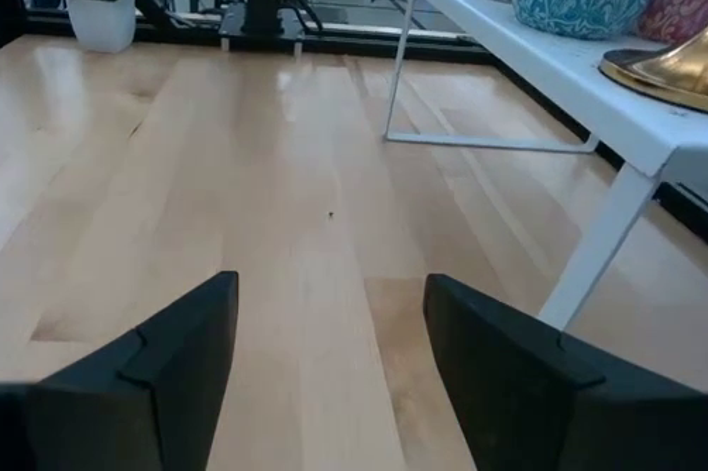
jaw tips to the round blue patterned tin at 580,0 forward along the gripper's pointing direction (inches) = 5.6
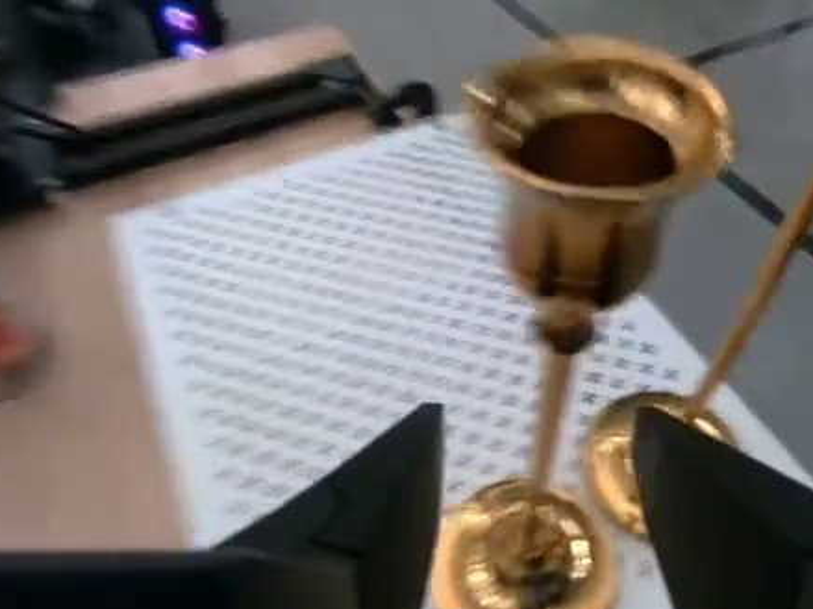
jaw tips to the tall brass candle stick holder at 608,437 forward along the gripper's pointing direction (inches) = 4.7
